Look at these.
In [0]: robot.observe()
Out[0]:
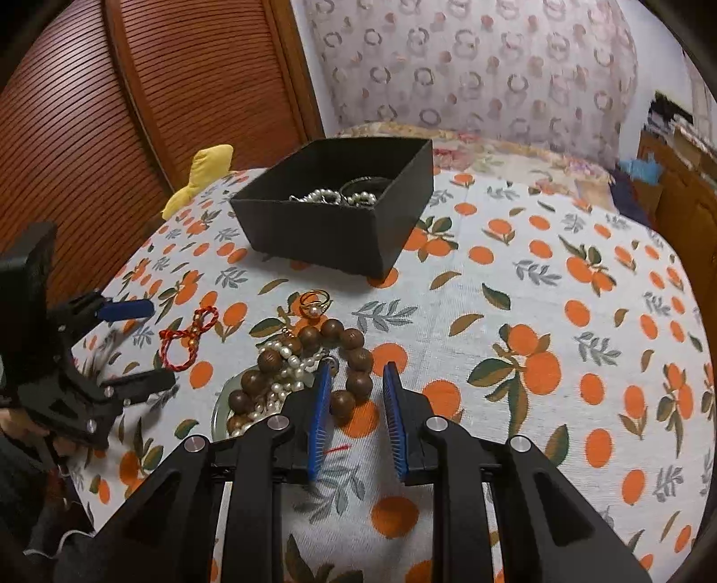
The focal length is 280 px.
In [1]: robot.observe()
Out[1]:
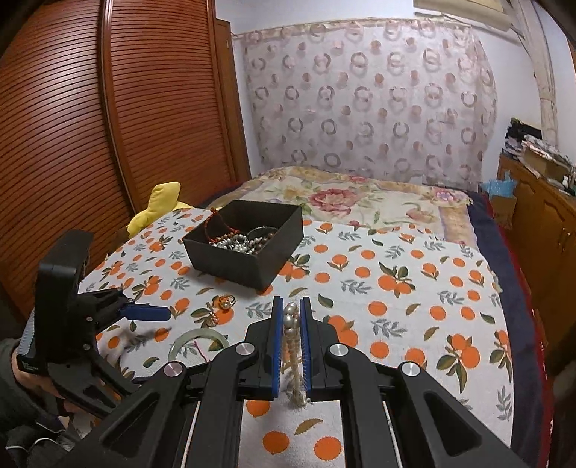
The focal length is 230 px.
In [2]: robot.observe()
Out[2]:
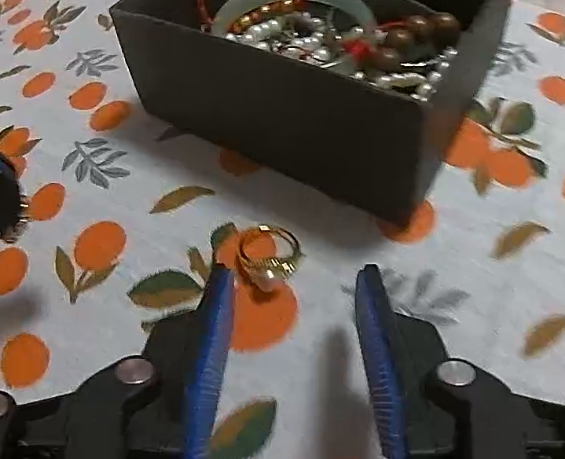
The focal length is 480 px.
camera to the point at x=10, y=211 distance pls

5 in.

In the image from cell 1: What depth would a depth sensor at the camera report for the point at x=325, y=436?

5 in.

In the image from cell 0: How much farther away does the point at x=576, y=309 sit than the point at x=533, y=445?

3 in.

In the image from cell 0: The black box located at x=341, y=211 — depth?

6 in.

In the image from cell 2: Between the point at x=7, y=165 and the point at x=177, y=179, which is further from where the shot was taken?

The point at x=177, y=179.

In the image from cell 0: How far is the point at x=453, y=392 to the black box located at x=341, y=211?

5 in.

